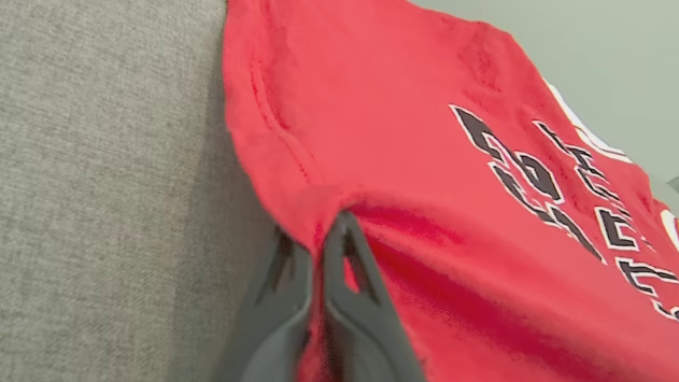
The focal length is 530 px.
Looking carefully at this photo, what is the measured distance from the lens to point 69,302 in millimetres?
118

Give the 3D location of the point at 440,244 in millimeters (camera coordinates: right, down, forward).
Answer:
(28, 15, 147)

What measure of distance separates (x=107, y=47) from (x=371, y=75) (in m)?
0.12

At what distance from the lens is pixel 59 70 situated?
151 mm

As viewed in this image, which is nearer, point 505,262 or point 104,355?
point 104,355

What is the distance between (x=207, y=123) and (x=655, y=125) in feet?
3.49

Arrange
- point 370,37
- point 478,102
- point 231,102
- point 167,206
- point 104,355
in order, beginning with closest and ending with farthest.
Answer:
point 104,355
point 167,206
point 231,102
point 370,37
point 478,102

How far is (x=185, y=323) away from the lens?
0.438 feet

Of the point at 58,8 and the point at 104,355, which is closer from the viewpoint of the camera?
the point at 104,355

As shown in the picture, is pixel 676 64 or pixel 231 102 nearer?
pixel 231 102

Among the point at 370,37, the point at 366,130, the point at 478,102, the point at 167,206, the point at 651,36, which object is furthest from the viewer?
the point at 651,36

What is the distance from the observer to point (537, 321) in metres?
0.15

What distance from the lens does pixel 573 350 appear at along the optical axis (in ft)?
0.54

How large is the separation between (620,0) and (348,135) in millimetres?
761

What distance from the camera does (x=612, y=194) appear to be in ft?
1.23

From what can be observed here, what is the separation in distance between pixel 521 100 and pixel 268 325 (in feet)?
1.12

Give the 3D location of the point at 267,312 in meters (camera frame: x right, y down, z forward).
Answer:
(-0.011, 0.018, 0.078)

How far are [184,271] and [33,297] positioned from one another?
0.126 feet

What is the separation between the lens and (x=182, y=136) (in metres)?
0.17

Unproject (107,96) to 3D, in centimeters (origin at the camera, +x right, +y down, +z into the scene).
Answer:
(-7.1, -2.9, 15.6)

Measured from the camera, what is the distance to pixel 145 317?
0.13 meters

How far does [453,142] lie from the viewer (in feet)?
0.84
